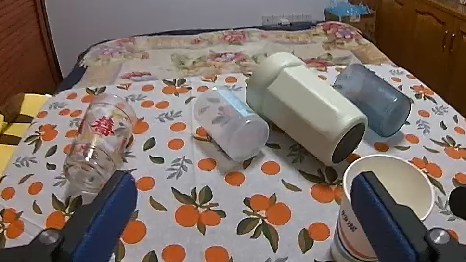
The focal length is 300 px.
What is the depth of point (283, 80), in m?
0.34
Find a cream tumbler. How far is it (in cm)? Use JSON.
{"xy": [305, 108], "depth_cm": 30.9}
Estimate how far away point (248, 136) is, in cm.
31.7
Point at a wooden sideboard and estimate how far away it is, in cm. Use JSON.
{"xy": [449, 43], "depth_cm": 134.1}
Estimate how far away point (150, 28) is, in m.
2.19
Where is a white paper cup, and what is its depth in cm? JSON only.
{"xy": [412, 185], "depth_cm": 19.3}
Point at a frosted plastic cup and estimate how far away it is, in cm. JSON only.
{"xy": [230, 120], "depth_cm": 31.4}
